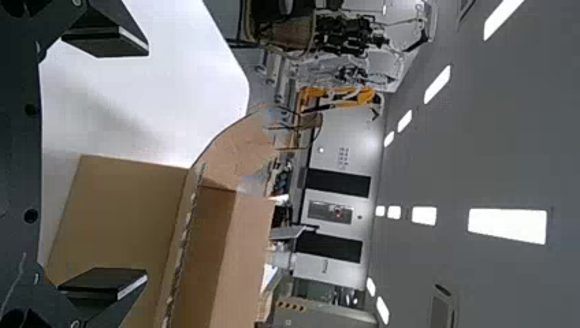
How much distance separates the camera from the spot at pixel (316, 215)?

Roughly 373.6 inches.

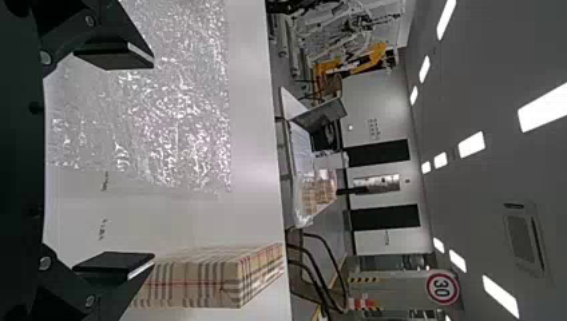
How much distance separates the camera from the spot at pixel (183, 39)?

Roughly 13.2 inches.

